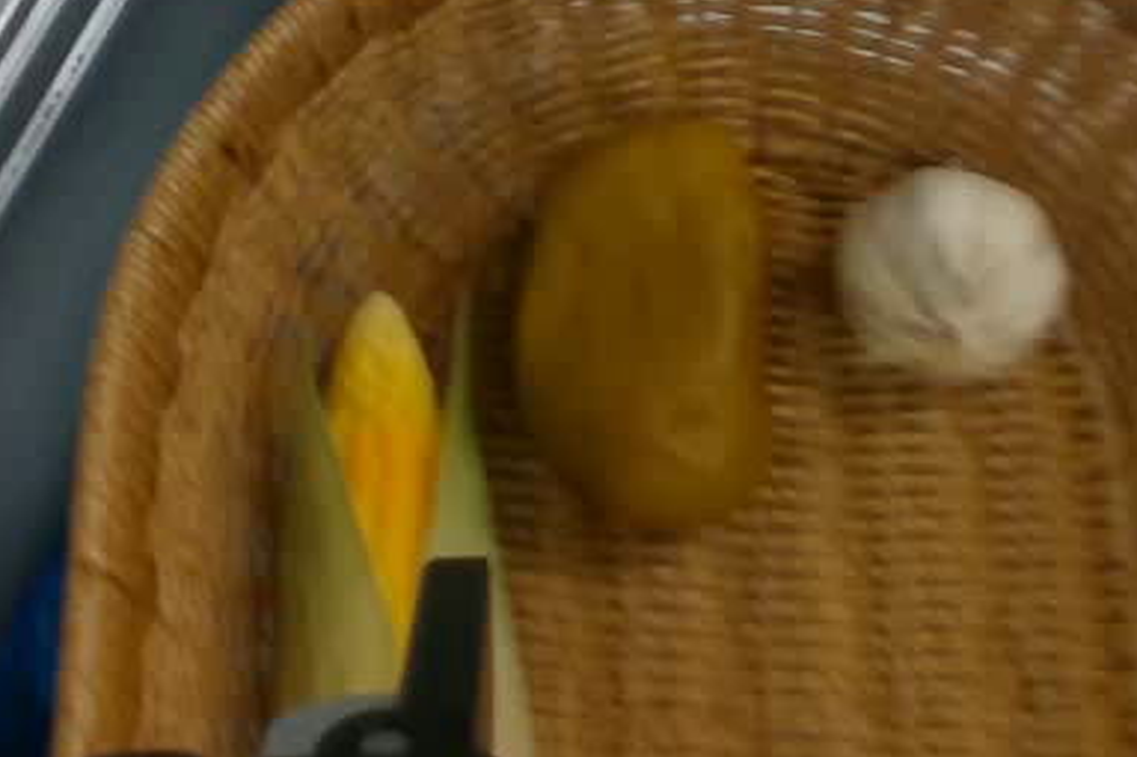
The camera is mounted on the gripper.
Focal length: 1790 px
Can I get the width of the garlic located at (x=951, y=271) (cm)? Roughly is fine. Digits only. 5
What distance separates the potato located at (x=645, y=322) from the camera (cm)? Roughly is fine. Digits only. 37
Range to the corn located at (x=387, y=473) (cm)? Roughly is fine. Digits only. 38
